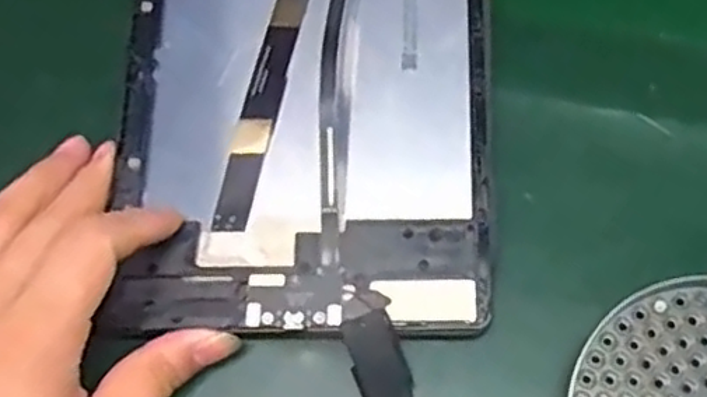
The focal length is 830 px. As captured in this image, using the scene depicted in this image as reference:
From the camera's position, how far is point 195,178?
0.351 meters

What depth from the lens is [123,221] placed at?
1.039 feet

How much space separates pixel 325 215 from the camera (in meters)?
0.332

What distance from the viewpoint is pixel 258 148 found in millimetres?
353

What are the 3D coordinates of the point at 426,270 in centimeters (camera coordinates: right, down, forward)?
(2.9, 2.9, 32.6)

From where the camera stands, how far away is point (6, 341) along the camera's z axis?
28.8cm

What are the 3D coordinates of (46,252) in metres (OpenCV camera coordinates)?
(-0.103, 0.020, 0.305)

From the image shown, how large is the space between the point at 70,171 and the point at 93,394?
0.093 metres

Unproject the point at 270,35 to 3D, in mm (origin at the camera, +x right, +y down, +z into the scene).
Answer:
(-33, -69, 373)

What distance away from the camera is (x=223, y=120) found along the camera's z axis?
35.9 cm

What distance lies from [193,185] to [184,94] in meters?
0.043

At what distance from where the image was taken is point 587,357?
1.021 feet

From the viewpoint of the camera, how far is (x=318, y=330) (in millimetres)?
324

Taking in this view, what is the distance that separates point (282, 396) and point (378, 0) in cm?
17.9

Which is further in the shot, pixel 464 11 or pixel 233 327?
pixel 464 11

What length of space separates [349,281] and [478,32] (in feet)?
0.415

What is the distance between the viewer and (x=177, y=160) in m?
0.356

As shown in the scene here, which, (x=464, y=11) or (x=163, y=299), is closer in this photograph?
(x=163, y=299)

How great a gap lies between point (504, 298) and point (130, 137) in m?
0.167

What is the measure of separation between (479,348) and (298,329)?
7.2cm
